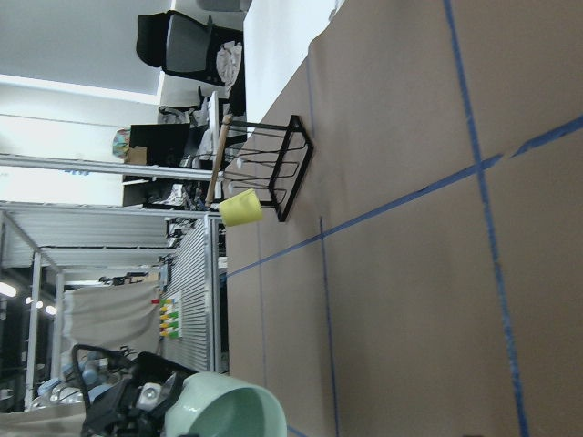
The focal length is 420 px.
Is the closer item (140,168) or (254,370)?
(254,370)

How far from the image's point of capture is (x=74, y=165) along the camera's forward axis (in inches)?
56.06

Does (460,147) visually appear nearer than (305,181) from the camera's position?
Yes

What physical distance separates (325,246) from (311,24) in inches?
26.50

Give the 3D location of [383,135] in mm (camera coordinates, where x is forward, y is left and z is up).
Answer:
(636, -138, 124)

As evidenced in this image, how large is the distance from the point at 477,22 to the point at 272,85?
3.360 ft

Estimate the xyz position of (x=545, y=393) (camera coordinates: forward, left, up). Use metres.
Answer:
(0.384, -0.231, -0.162)

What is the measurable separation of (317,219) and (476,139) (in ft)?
1.378

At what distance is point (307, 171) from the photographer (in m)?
0.896

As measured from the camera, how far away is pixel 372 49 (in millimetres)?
675

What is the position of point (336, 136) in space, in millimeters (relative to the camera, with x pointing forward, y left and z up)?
(777, -81, 150)

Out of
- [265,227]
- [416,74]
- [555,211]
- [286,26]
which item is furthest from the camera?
[286,26]

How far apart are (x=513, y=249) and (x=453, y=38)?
0.864 ft

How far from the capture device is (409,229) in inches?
22.60

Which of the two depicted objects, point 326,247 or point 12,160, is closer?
point 326,247

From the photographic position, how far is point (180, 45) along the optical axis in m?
3.162

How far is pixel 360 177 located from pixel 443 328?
0.284 metres

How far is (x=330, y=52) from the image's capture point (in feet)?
2.667

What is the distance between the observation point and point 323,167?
82.7 centimetres

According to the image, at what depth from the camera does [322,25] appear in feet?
3.556

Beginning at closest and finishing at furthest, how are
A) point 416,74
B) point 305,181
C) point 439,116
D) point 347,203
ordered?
point 439,116 < point 416,74 < point 347,203 < point 305,181

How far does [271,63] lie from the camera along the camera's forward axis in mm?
1449

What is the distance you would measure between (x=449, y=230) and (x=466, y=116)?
0.135 meters
